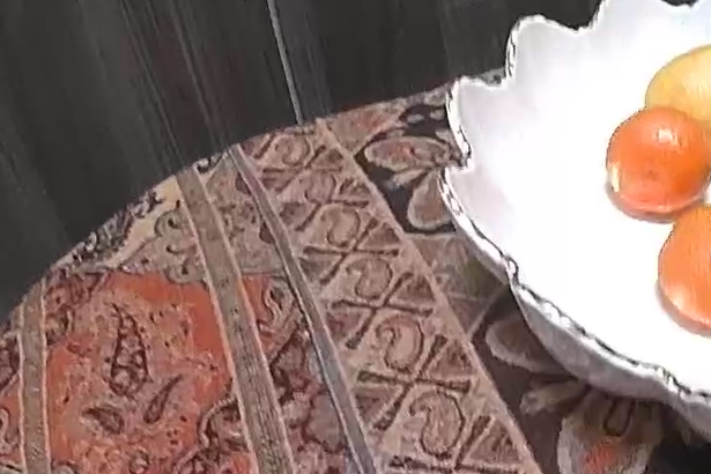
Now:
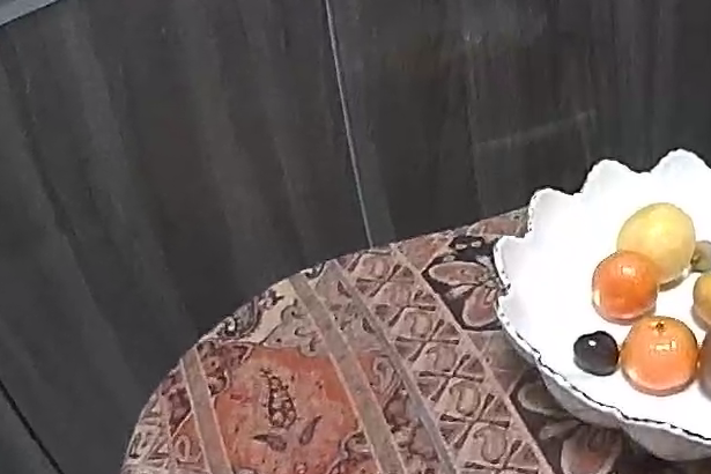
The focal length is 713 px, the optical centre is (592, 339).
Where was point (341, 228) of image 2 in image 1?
[263, 111]
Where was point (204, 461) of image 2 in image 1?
[19, 451]
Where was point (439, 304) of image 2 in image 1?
[374, 197]
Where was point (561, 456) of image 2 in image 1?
[557, 445]
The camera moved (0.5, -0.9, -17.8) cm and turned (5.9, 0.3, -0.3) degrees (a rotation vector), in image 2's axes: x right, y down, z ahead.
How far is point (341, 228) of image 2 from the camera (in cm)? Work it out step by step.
Match in image 1: (263, 111)
Lens distortion: too large to triangulate
Estimated depth: about 60.7 cm
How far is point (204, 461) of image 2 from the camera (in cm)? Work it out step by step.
Match in image 1: (19, 451)
Lens distortion: too large to triangulate
Estimated depth: about 39.0 cm
